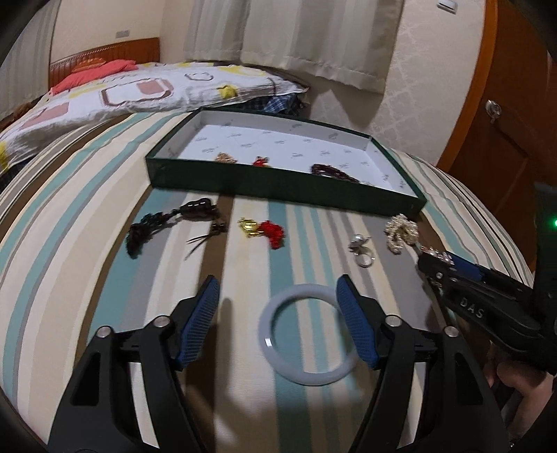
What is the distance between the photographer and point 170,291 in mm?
126

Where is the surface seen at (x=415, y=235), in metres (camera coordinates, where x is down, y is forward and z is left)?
(0.011, 0.202, -0.150)

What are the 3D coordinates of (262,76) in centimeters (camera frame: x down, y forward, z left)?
(-68.8, 82.3, 7.6)

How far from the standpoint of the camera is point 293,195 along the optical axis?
21.6 cm

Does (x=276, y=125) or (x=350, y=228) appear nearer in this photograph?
(x=350, y=228)

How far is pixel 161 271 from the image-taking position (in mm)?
135

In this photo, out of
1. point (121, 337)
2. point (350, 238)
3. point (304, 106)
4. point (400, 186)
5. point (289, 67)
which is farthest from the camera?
point (304, 106)

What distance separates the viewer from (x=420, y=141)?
0.720m

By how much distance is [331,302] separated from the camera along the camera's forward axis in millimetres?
143

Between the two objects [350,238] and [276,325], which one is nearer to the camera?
[276,325]

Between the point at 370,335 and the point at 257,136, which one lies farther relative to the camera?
the point at 257,136

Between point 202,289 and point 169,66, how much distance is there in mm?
1738

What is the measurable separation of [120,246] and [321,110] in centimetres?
106.6

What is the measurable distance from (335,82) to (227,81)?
0.498 m

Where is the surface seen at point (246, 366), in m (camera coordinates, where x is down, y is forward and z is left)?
(0.080, 0.102, 0.018)

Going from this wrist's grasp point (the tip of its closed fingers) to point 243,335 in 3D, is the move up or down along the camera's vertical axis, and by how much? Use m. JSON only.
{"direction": "down", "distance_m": 0.031}

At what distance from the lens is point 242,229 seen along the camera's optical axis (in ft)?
0.592

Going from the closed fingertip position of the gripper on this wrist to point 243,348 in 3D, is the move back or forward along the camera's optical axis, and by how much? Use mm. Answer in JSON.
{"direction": "back", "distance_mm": 21}

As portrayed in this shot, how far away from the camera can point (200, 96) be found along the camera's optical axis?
60.9 centimetres

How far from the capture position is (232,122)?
34.9 centimetres

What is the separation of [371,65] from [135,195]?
0.915 m

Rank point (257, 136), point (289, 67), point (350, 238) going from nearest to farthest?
1. point (350, 238)
2. point (257, 136)
3. point (289, 67)

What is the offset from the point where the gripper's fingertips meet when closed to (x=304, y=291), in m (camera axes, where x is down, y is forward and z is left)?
(0.011, 0.013, -0.018)

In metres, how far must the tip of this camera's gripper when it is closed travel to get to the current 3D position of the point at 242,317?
0.033

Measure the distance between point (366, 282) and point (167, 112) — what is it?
531 millimetres

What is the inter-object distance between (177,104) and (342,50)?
70.8 centimetres

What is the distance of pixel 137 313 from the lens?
108mm
